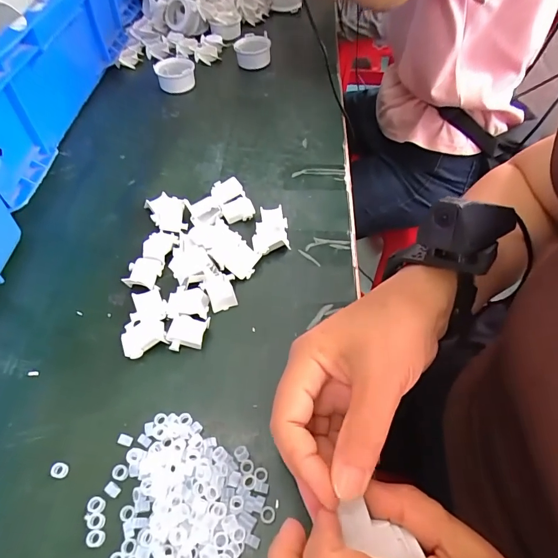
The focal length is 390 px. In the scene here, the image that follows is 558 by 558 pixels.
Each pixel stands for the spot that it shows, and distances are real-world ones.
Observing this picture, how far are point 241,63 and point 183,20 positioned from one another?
13.9 cm

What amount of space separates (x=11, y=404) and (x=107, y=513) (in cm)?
10.9

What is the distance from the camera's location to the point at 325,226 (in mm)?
378

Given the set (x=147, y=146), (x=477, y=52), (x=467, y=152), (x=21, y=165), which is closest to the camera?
(x=21, y=165)

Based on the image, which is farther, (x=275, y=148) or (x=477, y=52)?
(x=477, y=52)

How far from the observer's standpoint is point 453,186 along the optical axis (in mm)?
725

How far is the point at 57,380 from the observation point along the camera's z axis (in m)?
0.29

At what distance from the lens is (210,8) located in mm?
608

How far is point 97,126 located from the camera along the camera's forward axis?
0.48 meters

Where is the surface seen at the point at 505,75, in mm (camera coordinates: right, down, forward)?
(357, -320, 616)

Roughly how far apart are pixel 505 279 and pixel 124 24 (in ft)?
2.15

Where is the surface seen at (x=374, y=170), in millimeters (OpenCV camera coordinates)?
(175, -198, 713)

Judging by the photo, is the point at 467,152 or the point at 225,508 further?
the point at 467,152

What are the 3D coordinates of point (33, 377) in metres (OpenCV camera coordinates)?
(-0.182, 0.073, 0.291)

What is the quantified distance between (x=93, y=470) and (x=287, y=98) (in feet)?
1.55

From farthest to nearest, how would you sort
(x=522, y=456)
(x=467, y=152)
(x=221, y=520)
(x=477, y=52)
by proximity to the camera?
(x=467, y=152), (x=477, y=52), (x=522, y=456), (x=221, y=520)

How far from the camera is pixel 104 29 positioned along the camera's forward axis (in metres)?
0.54

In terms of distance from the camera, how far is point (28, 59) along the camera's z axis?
1.266 ft

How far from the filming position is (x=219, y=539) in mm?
221

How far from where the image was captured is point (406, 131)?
0.70 m

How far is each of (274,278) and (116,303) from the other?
0.14 metres

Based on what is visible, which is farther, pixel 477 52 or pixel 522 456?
pixel 477 52

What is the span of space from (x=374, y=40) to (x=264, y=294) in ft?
4.84
